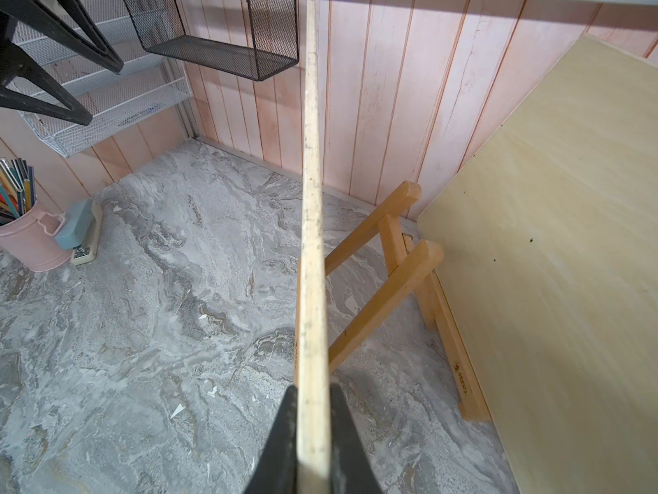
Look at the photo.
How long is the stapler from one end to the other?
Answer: 13.5 centimeters.
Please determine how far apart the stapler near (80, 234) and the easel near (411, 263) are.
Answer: 62.7 centimeters.
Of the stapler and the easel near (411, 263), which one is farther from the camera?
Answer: The stapler.
